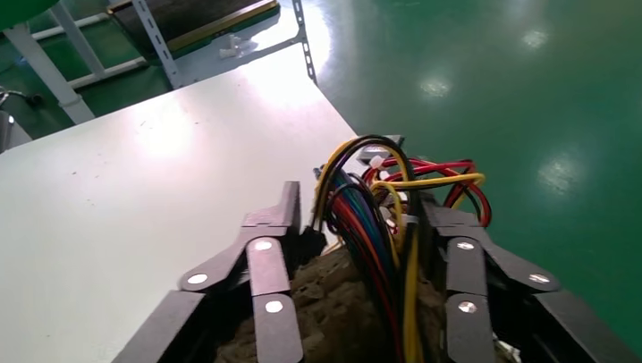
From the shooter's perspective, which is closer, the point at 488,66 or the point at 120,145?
the point at 120,145

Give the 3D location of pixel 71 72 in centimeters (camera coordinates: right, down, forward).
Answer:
(-140.3, -60.9, 221.7)

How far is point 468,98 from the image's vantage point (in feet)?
5.279

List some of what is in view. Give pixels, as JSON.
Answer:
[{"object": "wires", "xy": [379, 230]}]

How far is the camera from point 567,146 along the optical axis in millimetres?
1377

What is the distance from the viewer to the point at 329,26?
7.064 ft

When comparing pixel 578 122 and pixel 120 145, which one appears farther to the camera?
pixel 578 122

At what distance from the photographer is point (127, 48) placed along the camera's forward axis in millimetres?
2315

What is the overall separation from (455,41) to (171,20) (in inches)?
50.68

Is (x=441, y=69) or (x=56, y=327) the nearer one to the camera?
(x=56, y=327)

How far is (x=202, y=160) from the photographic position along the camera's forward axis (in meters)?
0.632

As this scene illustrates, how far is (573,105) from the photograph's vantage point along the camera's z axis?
4.936ft

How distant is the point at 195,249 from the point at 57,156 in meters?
0.362

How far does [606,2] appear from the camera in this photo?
6.374 feet

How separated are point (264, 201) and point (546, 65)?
164.2 cm

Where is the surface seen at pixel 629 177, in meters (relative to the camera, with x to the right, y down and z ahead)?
(1.024, -0.013, 1.256)

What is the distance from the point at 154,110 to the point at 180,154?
151 mm

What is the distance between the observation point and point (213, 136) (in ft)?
2.196
